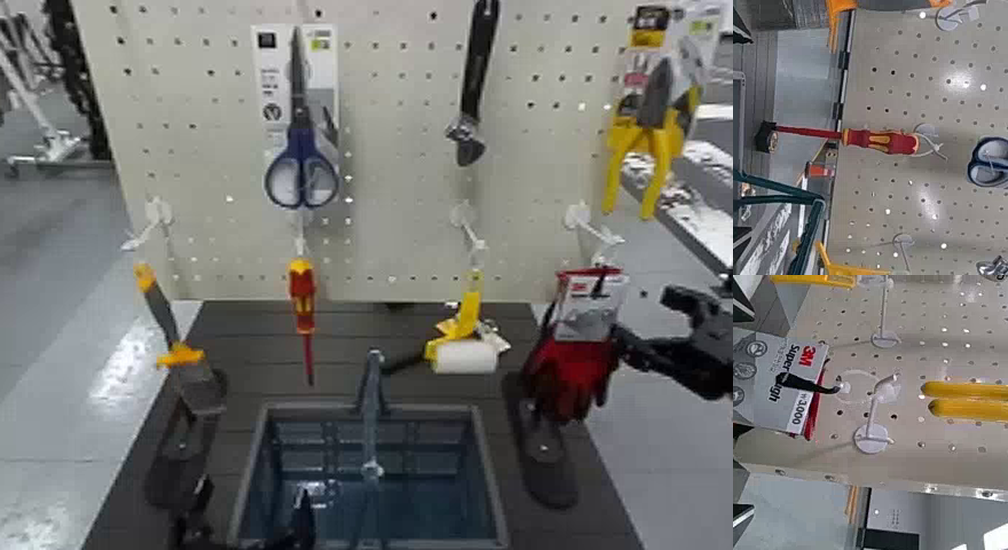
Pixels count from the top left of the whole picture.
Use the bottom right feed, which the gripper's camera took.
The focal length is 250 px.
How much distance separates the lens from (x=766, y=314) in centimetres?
77.4

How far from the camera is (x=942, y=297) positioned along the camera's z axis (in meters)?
0.371

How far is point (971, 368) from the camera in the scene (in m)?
0.291

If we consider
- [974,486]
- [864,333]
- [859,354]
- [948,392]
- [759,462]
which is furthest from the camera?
[864,333]

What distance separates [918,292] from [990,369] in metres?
0.176

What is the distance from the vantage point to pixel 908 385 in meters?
0.281

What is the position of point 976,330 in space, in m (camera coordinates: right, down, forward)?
(0.142, -0.110, 0.327)

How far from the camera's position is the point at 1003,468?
0.224 m

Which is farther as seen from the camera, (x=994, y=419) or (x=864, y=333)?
(x=864, y=333)

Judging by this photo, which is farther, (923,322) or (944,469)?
(923,322)

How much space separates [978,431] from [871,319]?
213 millimetres

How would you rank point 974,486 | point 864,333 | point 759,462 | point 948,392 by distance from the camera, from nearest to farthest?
1. point 948,392
2. point 974,486
3. point 759,462
4. point 864,333

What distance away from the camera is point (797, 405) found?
159 mm

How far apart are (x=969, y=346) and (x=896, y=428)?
0.509ft

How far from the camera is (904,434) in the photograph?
0.247 metres

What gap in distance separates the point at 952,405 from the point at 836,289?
1.093 feet

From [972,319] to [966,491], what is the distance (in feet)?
0.787

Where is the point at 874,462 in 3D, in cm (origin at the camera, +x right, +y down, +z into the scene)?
(0.4, 4.7, 23.3)

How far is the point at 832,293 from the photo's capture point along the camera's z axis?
0.389 meters

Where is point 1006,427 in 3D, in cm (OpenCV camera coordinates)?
(13.8, 1.5, 24.7)

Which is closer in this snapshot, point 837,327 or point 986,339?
point 986,339

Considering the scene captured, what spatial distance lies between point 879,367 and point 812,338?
0.104 m

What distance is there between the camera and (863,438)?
0.243 meters
